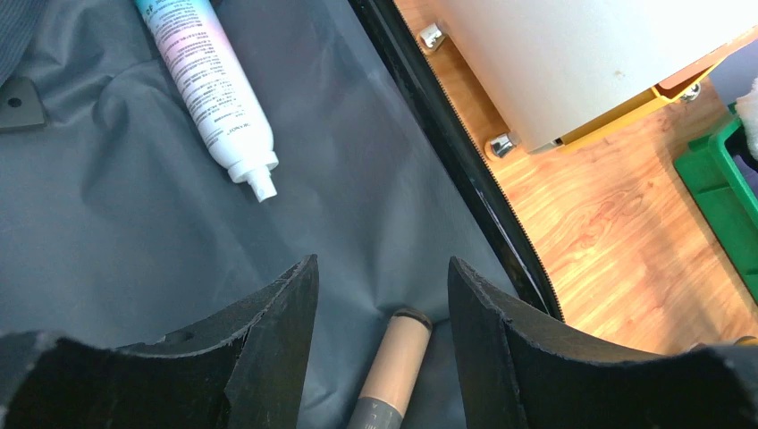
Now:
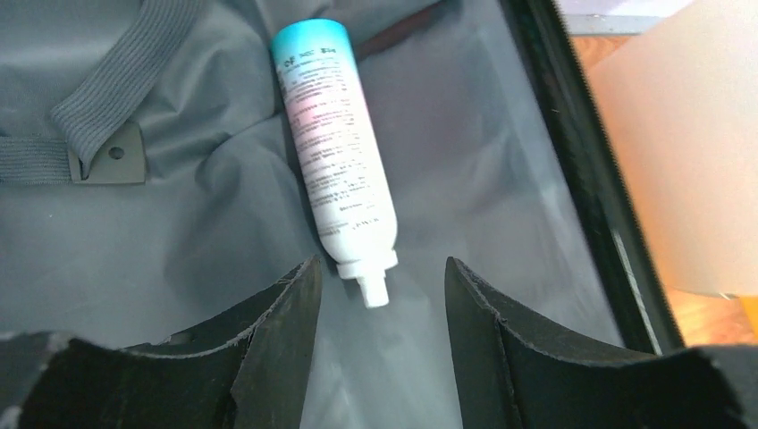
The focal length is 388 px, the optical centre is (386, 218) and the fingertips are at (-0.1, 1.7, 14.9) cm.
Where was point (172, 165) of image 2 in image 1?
[69, 111]
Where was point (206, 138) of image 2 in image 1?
[92, 83]
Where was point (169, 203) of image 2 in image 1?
[74, 142]
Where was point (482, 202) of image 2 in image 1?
[333, 97]
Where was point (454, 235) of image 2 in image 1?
[321, 132]
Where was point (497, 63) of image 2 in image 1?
out of view
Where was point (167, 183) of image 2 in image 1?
[68, 126]
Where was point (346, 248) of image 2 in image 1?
[228, 153]
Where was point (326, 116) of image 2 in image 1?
[188, 48]
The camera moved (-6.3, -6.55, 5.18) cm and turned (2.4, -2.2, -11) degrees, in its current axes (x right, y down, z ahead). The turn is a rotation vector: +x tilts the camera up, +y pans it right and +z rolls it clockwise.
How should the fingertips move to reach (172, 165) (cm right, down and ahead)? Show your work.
Match in image 1: (69, 111)
Lens distortion: small
With the camera's turn undone = (69, 111) rotated by (-2.4, 2.2, 11) degrees = (120, 77)
Disparity in y = 77 - 165 = -88 px
Pixels from centre = 77 - 218 = -141 px
Depth = (focal length × move down - pixels from centre × move ahead) / disparity = (388 × (-6.55) - (-141) × 5.18) / (-88) = (-2541.4 - (-730.38)) / (-88) = -1811.02 / (-88) = 20.6 cm
Right of the camera = (x - centre x) × depth / focal length = (172 - 386) × 20.6 / 388 = -11.4 cm
Down from the camera = (y - centre y) × depth / focal length = (165 - 218) × 20.6 / 388 = -2.8 cm
Offset = (right, down, depth) - fingertips = (-11.4, -2.8, 20.6) - (-0.1, 1.7, 14.9) = (-11.3, -4.5, 5.7) cm
Between the fingers? no
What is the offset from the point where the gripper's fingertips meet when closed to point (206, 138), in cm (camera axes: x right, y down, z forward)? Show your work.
Match in image 1: (92, 83)
Lens distortion: small
With the camera's turn undone = (92, 83) rotated by (-2.4, 2.2, 11) degrees = (147, 54)
Disparity in y = 54 - 138 = -84 px
Pixels from centre = 54 - 218 = -164 px
Depth = (focal length × move down - pixels from centre × move ahead) / disparity = (388 × (-6.55) - (-164) × 5.18) / (-84) = (-2541.4 - (-849.52)) / (-84) = -1691.88 / (-84) = 20.1 cm
Right of the camera = (x - centre x) × depth / focal length = (206 - 386) × 20.1 / 388 = -9.3 cm
Down from the camera = (y - centre y) × depth / focal length = (138 - 218) × 20.1 / 388 = -4.1 cm
Offset = (right, down, depth) - fingertips = (-9.3, -4.1, 20.1) - (-0.1, 1.7, 14.9) = (-9.2, -5.8, 5.2) cm
Between the fingers? no
